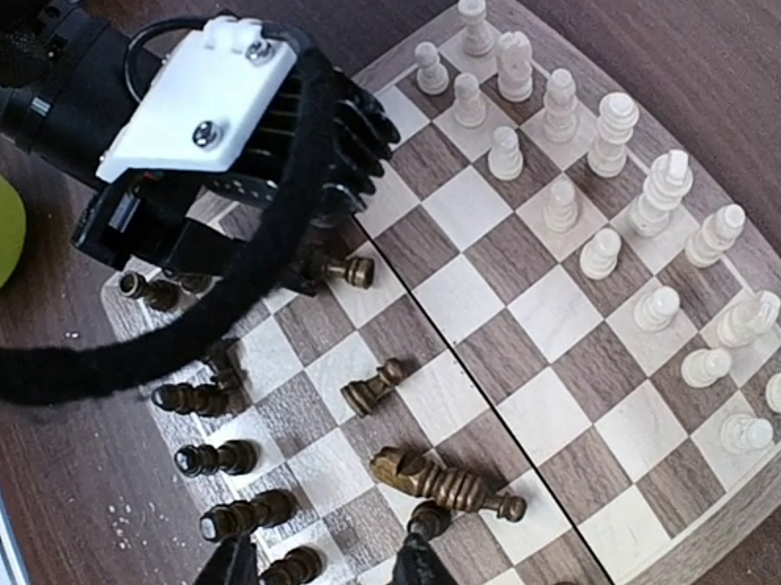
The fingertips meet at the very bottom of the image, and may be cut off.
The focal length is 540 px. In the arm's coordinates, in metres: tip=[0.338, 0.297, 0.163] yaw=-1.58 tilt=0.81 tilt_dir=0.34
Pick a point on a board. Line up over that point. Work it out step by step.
Board: at (539, 392)
Spot straight below the gripper: (420, 500)
Gap right in the picture ~ 0.050 m
Gap up in the picture ~ 0.039 m
Picture right, in the arm's axes = (cos(yaw), sin(yaw)) = (cos(-1.58), sin(-1.58)) = (-0.009, -1.000)
Picture up, in the arm's axes = (-sin(yaw), cos(yaw)) = (1.000, -0.009)
Move = gap right * picture right + gap up * picture up = 0.050 * (-0.009, -1.000) + 0.039 * (1.000, -0.009) = (0.039, -0.050) m
Goal = tip + move = (0.338, 0.297) + (0.039, -0.050) = (0.377, 0.247) m
Length of the move = sqrt(0.039**2 + (-0.050)**2) = 0.063 m
Lined up already (within 0.02 m)? 0.063 >= 0.02, so no
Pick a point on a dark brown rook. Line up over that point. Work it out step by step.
Dark brown rook: at (273, 507)
Spot straight below the gripper: (420, 500)
Gap right in the picture ~ -0.064 m
Gap up in the picture ~ -0.005 m
Picture right, in the arm's axes = (cos(yaw), sin(yaw)) = (cos(-1.58), sin(-1.58)) = (-0.009, -1.000)
Picture up, in the arm's axes = (-sin(yaw), cos(yaw)) = (1.000, -0.009)
Move = gap right * picture right + gap up * picture up = -0.064 * (-0.009, -1.000) + (-0.005) * (1.000, -0.009) = (-0.004, 0.064) m
Goal = tip + move = (0.338, 0.297) + (-0.004, 0.064) = (0.334, 0.361) m
Length of the move = sqrt((-0.004)**2 + 0.064**2) = 0.064 m
Lined up already (within 0.02 m)? 0.064 >= 0.02, so no
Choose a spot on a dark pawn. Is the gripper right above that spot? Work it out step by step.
Dark pawn: at (235, 456)
Spot straight below the gripper: (420, 500)
Gap right in the picture ~ -0.080 m
Gap up in the picture ~ 0.018 m
Picture right, in the arm's axes = (cos(yaw), sin(yaw)) = (cos(-1.58), sin(-1.58)) = (-0.009, -1.000)
Picture up, in the arm's axes = (-sin(yaw), cos(yaw)) = (1.000, -0.009)
Move = gap right * picture right + gap up * picture up = -0.080 * (-0.009, -1.000) + 0.018 * (1.000, -0.009) = (0.019, 0.080) m
Goal = tip + move = (0.338, 0.297) + (0.019, 0.080) = (0.357, 0.377) m
Length of the move = sqrt(0.019**2 + 0.080**2) = 0.082 m
Lined up (within 0.02 m)? 0.082 >= 0.02, so no
